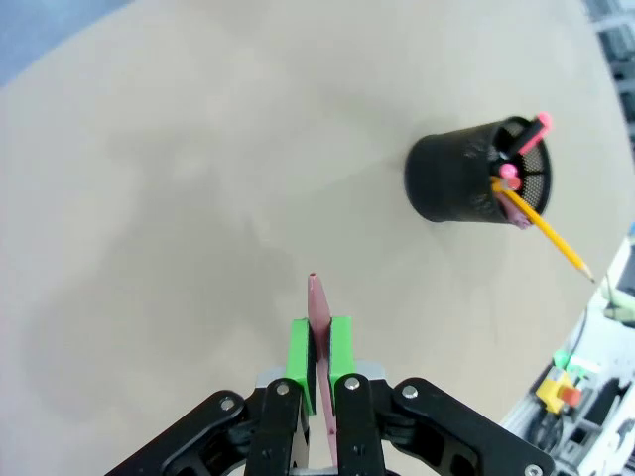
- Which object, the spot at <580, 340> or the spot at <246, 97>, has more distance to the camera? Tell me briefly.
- That would be the spot at <580, 340>.
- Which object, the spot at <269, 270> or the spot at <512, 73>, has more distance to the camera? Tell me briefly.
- That would be the spot at <512, 73>.
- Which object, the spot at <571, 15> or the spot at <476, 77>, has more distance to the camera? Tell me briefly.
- That would be the spot at <571, 15>.
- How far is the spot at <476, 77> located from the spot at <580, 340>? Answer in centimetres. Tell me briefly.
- I'd say 65.7 cm.
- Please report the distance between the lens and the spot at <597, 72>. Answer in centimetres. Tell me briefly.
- I'd say 44.4 cm.
